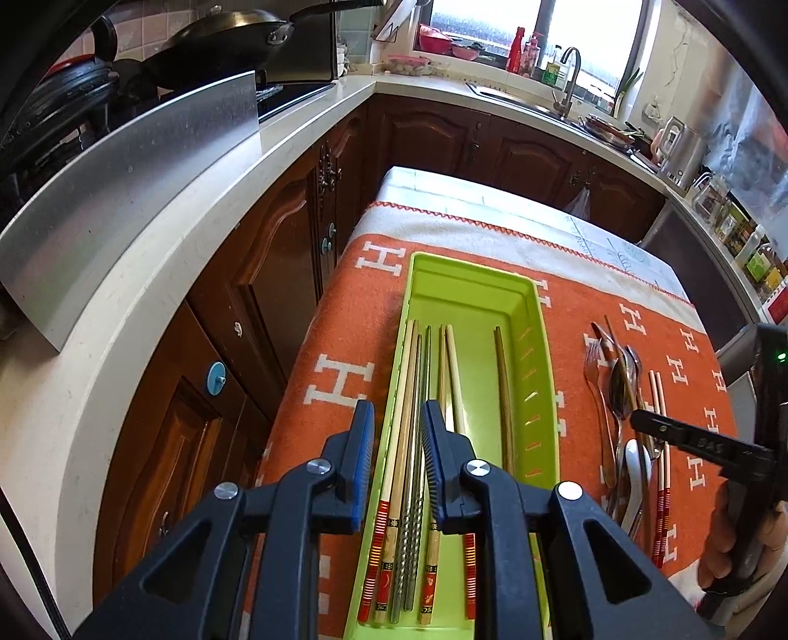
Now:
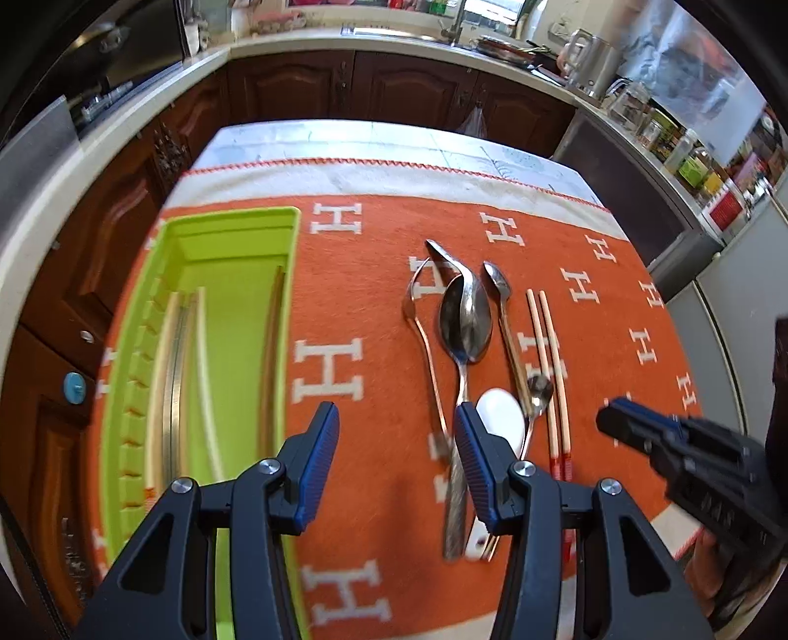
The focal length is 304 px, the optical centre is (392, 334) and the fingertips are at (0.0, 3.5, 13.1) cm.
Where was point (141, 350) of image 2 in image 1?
[399, 369]
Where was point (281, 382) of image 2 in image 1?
[538, 420]
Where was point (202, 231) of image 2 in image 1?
[444, 273]
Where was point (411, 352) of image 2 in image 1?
[590, 407]
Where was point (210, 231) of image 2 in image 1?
[451, 275]
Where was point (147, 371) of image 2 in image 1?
[398, 389]
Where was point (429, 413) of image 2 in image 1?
[601, 451]
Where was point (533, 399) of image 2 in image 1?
[655, 449]
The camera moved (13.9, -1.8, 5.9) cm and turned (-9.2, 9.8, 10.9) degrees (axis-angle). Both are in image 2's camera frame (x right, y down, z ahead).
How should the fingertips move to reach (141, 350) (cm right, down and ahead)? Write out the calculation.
Same point in image 1: (399, 369)
Lens distortion: too large to triangulate
Depth ≈ 15.3 cm
Right of the camera ≈ -17.0 cm
Down from the camera ≈ 1.1 cm
Offset = (right, down, depth) − fingertips = (-17.0, 1.1, 15.3) − (0.0, 3.5, 13.1) = (-17.0, -2.4, 2.2) cm
Between the fingers? no
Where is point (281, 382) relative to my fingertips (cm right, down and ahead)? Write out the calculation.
Same point in image 1: (538, 420)
Lens distortion: too large to triangulate
Depth ≈ 14.3 cm
Right of the camera ≈ -5.5 cm
Down from the camera ≈ 2.4 cm
Offset = (right, down, depth) − fingertips = (-5.5, 2.4, 14.3) − (0.0, 3.5, 13.1) = (-5.5, -1.1, 1.2) cm
Between the fingers? no
